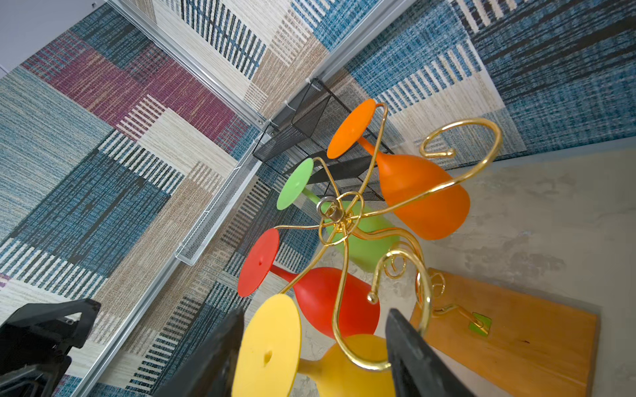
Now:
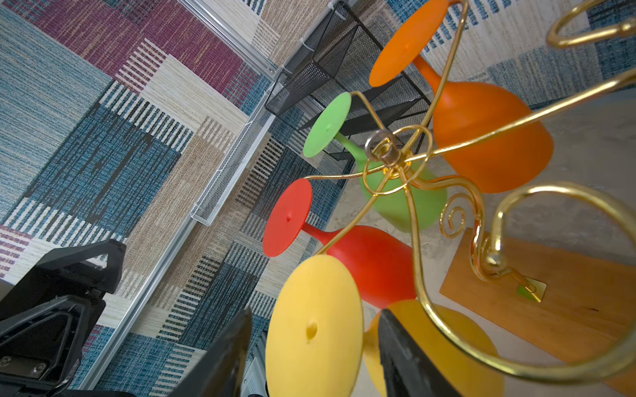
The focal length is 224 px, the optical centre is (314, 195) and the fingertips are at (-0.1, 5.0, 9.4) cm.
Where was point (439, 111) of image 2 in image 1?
[382, 176]
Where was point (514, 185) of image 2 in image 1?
[443, 234]
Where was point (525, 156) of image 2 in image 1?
[449, 212]
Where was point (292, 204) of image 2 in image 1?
[263, 250]
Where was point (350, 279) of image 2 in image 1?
[300, 314]
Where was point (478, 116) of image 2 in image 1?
[411, 181]
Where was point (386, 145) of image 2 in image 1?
[332, 207]
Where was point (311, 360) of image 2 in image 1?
[265, 380]
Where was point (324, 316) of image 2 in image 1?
[277, 344]
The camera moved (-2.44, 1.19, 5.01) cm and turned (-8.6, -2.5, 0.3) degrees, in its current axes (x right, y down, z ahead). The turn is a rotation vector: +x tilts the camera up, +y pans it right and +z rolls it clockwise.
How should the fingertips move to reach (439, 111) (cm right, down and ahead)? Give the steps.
Same point in image 1: (382, 176)
Lens distortion: small
Corrected for the turn = (382, 176) rotated by (8.6, 2.5, -0.3) degrees = (394, 140)
Parallax in x = 394 − 439 = -45 px
Pixels from centre = 394 − 314 = 80 px
Depth = (focal length × move right − pixels from centre × move ahead) / parallax = (224 × (-2.44) − 80 × 5.01) / (-45) = (-546.56 − 400.8) / (-45) = -947.36 / (-45) = 21.1 cm
Right of the camera ≈ 11.8 cm
Down from the camera ≈ -7.4 cm
From the fingertips = (right, down, depth) − fingertips = (11.8, -7.4, 21.1) − (-0.1, 5.0, 9.4) = (11.9, -12.4, 11.7) cm
Between the fingers? no
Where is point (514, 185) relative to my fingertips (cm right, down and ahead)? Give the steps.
Same point in image 1: (443, 234)
Lens distortion: small
Corrected for the turn = (443, 234) rotated by (8.6, 2.5, -0.3) degrees = (454, 200)
Parallax in x = 454 − 514 = -60 px
Pixels from centre = 454 − 314 = 140 px
Depth = (focal length × move right − pixels from centre × move ahead) / parallax = (224 × (-2.44) − 140 × 5.01) / (-60) = (-546.56 − 701.4) / (-60) = -1247.96 / (-60) = 20.8 cm
Right of the camera = (x − centre x) × depth / focal length = (514 − 314) × 20.8 / 224 = 18.6 cm
Down from the camera = (y − centre y) × depth / focal length = (185 − 195) × 20.8 / 224 = -0.9 cm
From the fingertips = (right, down, depth) − fingertips = (18.6, -0.9, 20.8) − (-0.1, 5.0, 9.4) = (18.7, -5.9, 11.4) cm
Between the fingers? no
